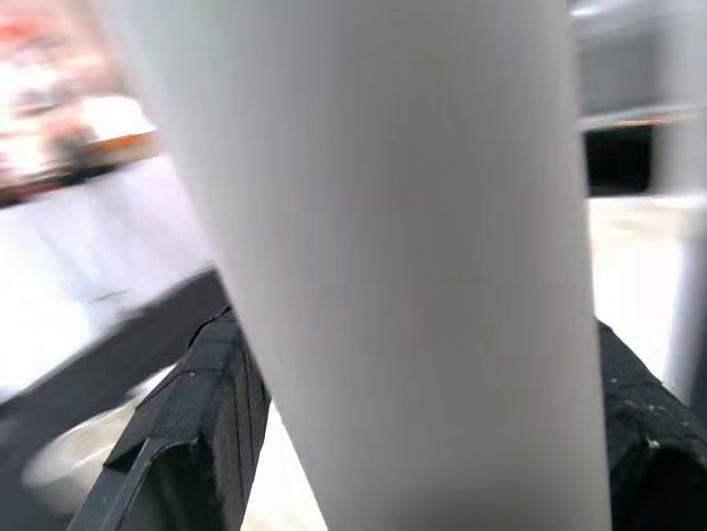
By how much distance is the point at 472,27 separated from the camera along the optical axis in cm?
4.2

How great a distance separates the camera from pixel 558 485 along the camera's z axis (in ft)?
0.189

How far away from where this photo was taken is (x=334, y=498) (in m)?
0.062

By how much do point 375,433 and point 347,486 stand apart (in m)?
0.010

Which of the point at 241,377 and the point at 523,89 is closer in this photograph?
the point at 523,89

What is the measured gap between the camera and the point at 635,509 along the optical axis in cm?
6.0

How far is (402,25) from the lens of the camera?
0.041 meters

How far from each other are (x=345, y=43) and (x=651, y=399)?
2.47 inches

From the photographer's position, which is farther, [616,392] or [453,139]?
[616,392]

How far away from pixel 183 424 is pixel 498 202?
0.050m

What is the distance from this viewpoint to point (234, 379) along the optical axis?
2.71 inches

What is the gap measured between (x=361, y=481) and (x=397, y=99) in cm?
4.8

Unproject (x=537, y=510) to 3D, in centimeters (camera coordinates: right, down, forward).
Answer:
(2.4, 3.3, 5.8)

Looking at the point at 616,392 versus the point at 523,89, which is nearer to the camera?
the point at 523,89

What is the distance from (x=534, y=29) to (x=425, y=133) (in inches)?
0.60

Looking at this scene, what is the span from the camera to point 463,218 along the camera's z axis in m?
0.046

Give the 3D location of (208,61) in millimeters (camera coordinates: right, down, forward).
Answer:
(-15, -20, 46)

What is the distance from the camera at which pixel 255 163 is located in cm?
4.8

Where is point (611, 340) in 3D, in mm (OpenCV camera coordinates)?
(43, 13, 75)

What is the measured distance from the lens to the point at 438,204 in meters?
0.046
